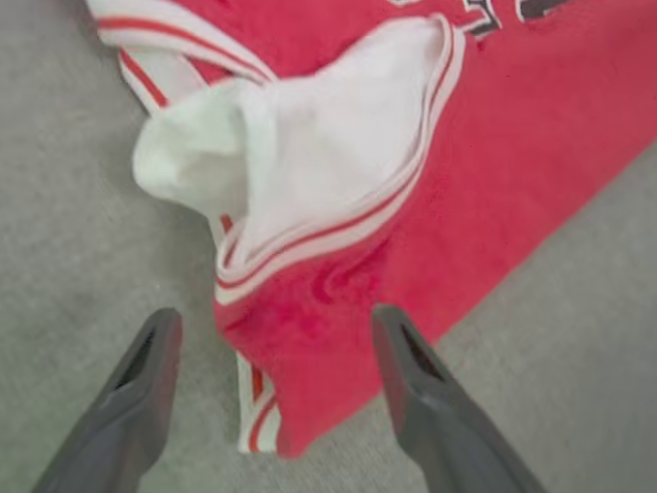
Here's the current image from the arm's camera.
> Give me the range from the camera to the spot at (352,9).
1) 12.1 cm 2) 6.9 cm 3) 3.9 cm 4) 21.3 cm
4
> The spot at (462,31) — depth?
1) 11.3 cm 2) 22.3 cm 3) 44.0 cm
2
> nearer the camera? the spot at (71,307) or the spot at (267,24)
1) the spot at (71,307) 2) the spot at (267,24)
1
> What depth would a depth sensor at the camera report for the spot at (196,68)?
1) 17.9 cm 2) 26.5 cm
1
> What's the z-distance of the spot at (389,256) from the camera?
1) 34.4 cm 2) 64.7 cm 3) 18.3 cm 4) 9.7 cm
3
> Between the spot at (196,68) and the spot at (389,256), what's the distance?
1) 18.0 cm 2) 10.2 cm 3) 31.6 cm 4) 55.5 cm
2
